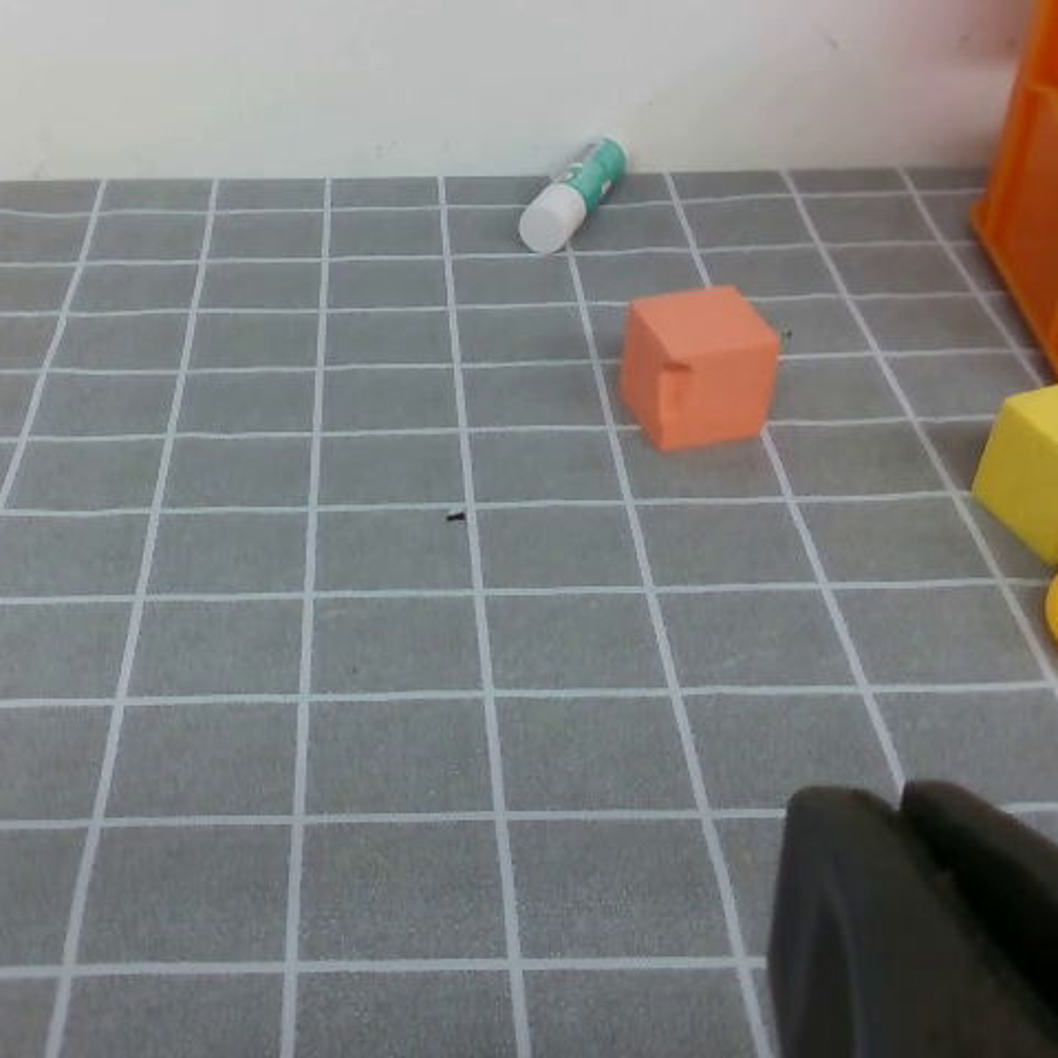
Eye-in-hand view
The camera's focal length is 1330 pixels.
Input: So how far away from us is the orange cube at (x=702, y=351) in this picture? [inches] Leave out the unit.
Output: 16.4
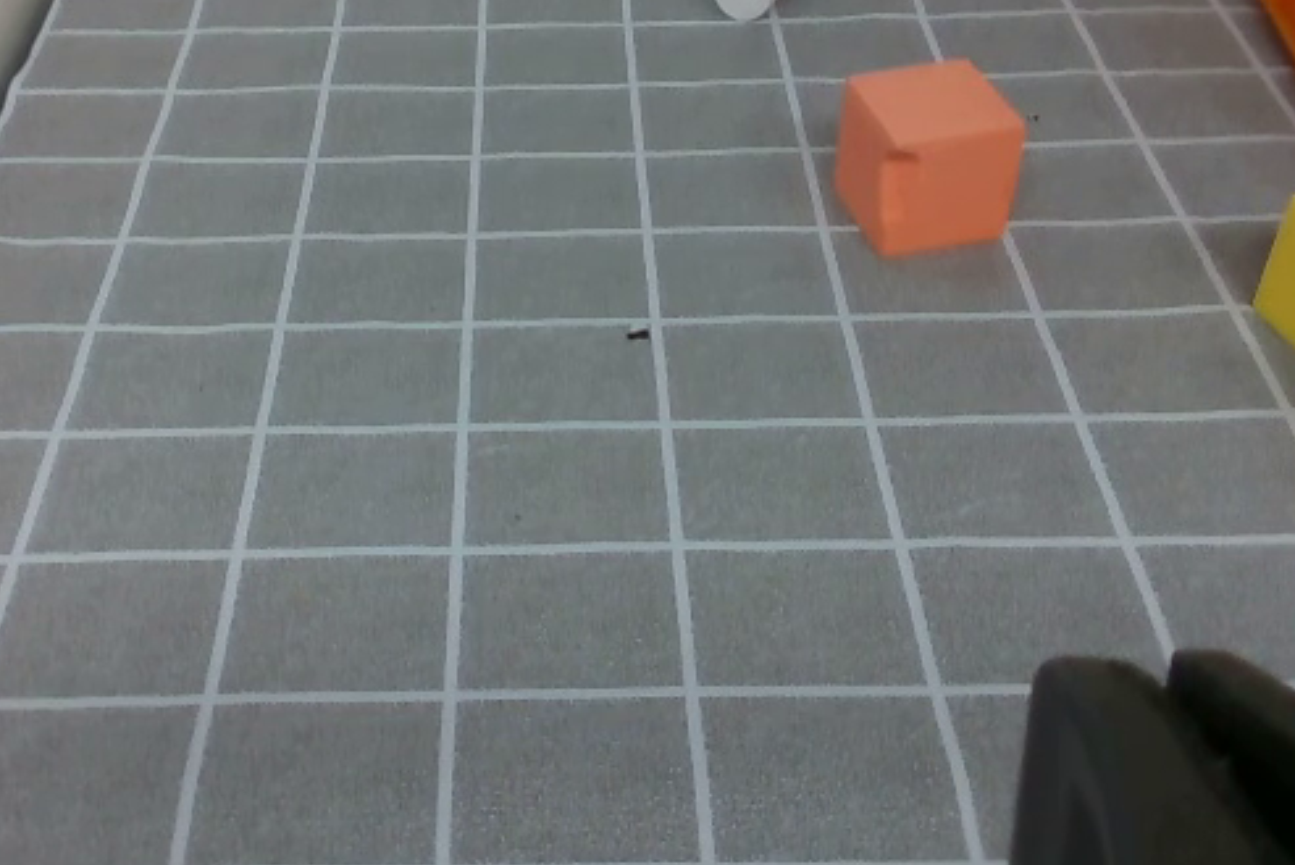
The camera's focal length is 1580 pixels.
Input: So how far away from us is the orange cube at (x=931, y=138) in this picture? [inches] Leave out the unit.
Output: 16.3
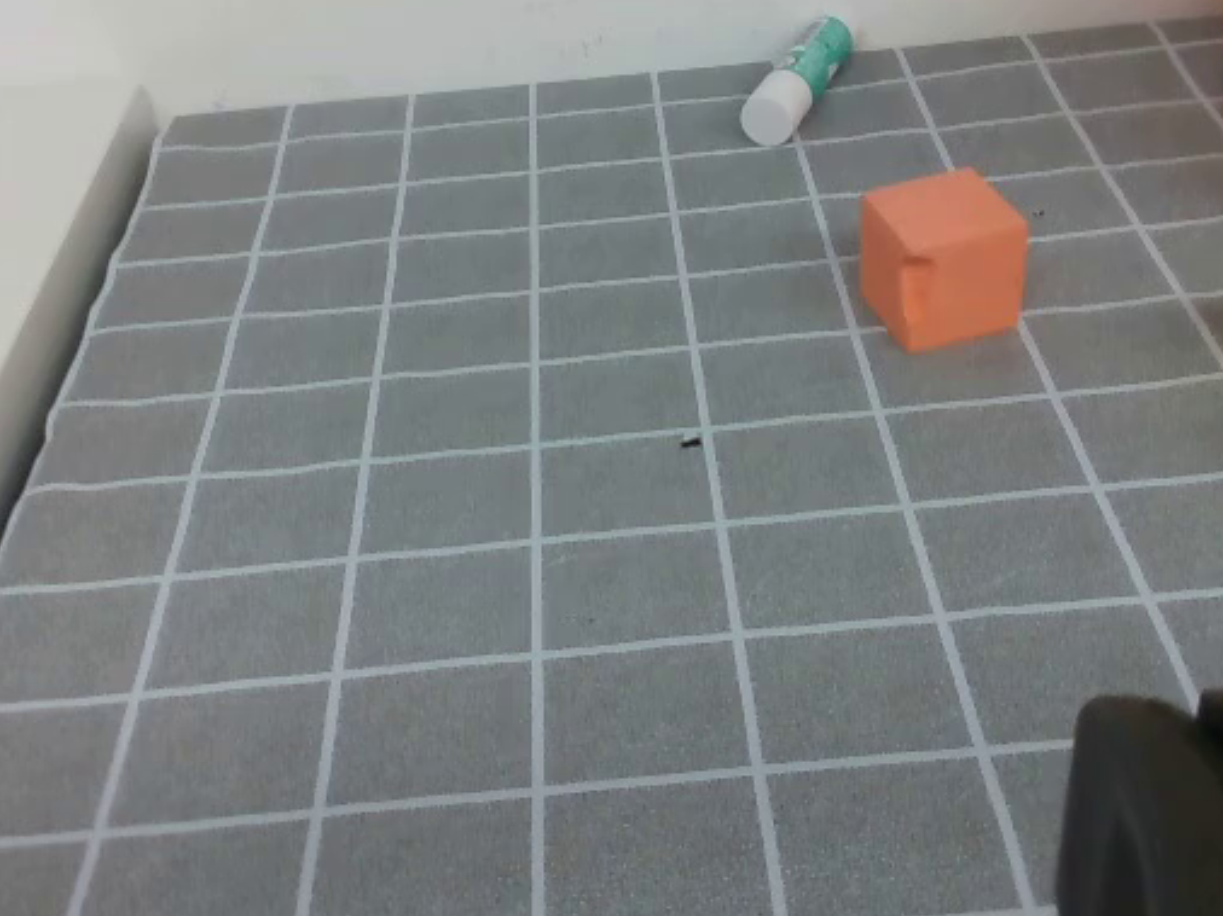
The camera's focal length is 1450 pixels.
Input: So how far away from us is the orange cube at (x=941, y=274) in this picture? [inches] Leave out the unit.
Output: 16.7
